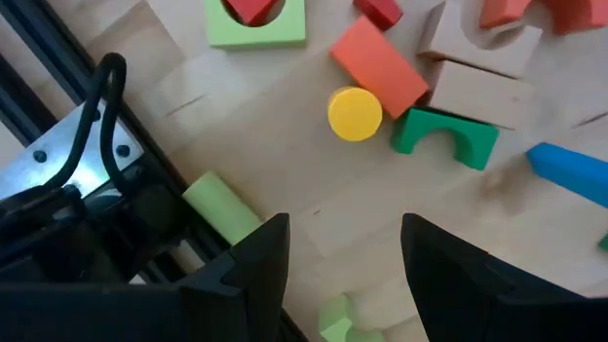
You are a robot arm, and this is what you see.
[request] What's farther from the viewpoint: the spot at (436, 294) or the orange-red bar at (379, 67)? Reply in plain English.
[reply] Checking the spot at (436, 294) against the orange-red bar at (379, 67), the farther from the camera turns out to be the orange-red bar at (379, 67).
